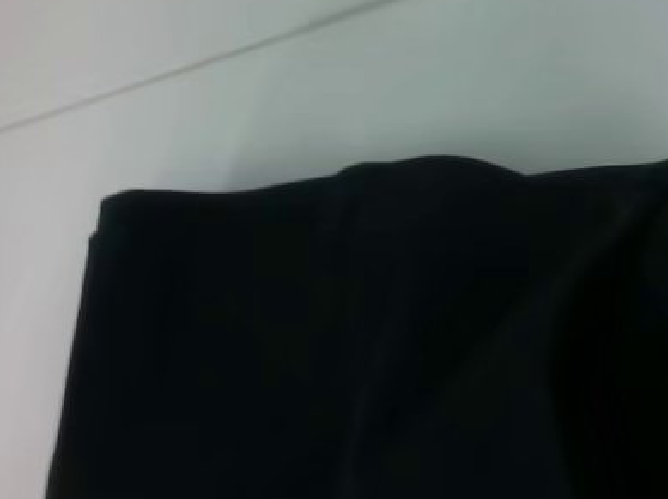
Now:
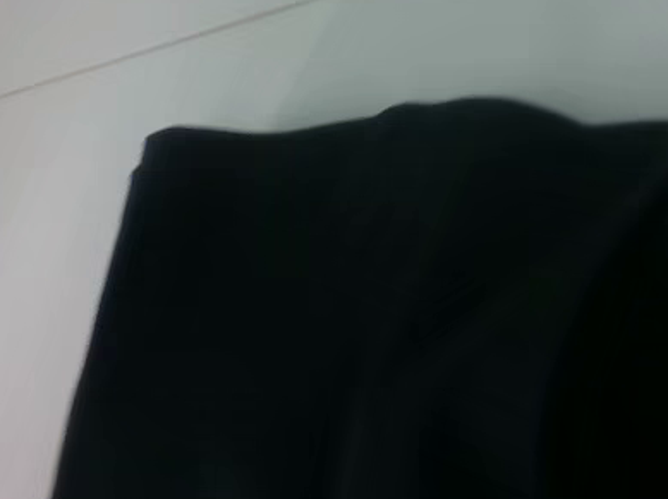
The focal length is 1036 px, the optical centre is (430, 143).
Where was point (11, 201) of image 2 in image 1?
out of view
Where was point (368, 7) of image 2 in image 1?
[318, 54]
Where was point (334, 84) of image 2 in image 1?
[288, 134]
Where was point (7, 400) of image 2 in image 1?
out of view
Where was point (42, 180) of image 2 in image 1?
out of view
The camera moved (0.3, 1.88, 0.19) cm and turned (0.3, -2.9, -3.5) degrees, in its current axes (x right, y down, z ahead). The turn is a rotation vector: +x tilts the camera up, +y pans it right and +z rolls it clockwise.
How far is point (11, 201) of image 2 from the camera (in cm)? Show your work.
Match in image 1: out of view, so can't triangulate
Estimated depth ≈ 53.2 cm
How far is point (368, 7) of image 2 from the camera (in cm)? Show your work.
Match in image 1: (318, 54)
Lens distortion: small
With the camera's turn undone = (318, 54) rotated by (-0.3, 2.9, 3.5) degrees = (376, 55)
Disparity in y = 55 - 7 = 48 px
Pixels from centre = 55 - 143 = -88 px
Depth = (focal length × move down - pixels from centre × move ahead) / disparity = (1036 × 1.88 - (-88) × 0.19) / 48 = (1947.68 - (-16.72)) / 48 = 1964.4 / 48 = 40.9 cm
